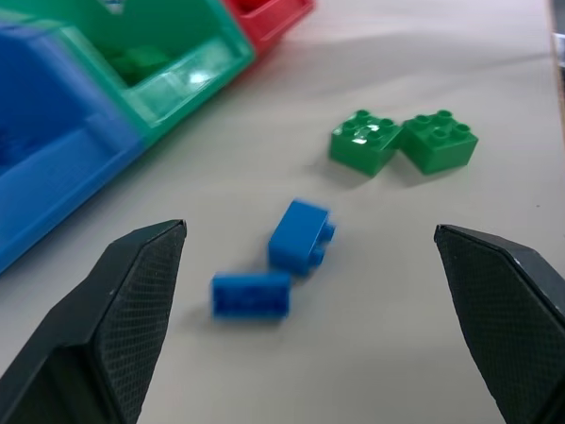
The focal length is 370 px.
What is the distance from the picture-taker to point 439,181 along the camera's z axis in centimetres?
20.9

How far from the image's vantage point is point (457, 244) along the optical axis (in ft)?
0.30

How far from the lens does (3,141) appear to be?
22.5 centimetres

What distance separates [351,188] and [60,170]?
14.3 centimetres

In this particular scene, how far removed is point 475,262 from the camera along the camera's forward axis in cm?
8.3

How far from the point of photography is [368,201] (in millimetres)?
200

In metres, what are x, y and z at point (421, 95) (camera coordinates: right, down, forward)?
(0.103, -0.086, 0.274)

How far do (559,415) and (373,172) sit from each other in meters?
0.16

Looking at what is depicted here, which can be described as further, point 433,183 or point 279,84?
point 279,84

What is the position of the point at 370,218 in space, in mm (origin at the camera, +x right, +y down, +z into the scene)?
(45, 3, 191)

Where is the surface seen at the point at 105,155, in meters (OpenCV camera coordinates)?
(-0.084, -0.027, 0.176)

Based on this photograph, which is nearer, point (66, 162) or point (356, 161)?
point (66, 162)

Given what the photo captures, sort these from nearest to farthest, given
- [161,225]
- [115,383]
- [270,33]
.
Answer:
[115,383]
[161,225]
[270,33]

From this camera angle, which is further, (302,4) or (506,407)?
(302,4)

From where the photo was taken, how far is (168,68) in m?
0.22

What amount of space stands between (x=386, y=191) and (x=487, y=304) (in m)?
0.13

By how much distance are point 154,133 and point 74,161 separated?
0.05 meters

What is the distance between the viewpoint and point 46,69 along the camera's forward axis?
0.17 metres

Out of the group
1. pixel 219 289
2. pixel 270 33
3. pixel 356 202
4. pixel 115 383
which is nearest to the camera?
pixel 115 383

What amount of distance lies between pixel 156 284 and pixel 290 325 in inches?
3.18

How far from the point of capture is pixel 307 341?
0.469ft

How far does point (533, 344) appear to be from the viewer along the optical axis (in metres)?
0.06
